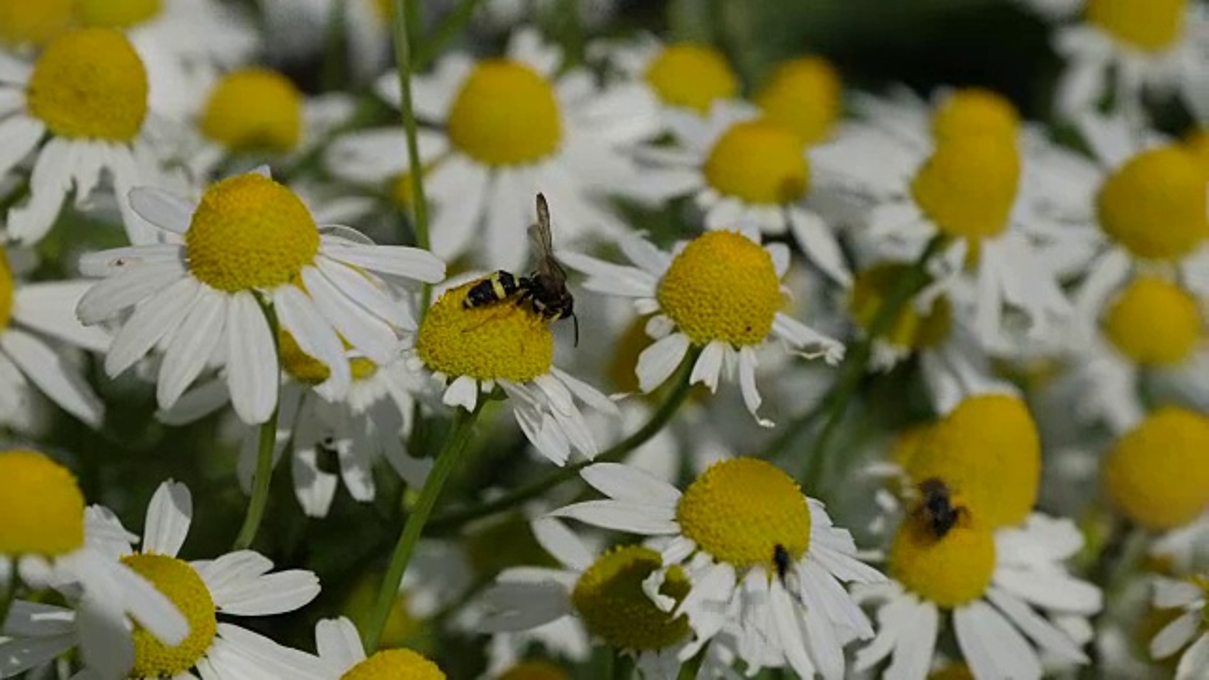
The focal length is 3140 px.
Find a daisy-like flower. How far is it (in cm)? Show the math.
Position in the image: (233, 289)
Endpoints: (82, 301), (441, 274)
Apparent size = √((441 - 82)² + (301 - 274)²) = 360 px
Real size ≈ 2.3 cm
Depth = focal length × real size / apparent size = 3140 × 2.3 / 360 = 20.1 cm
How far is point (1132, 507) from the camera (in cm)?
26.4
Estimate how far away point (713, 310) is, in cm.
21.6
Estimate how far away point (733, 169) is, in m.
0.271
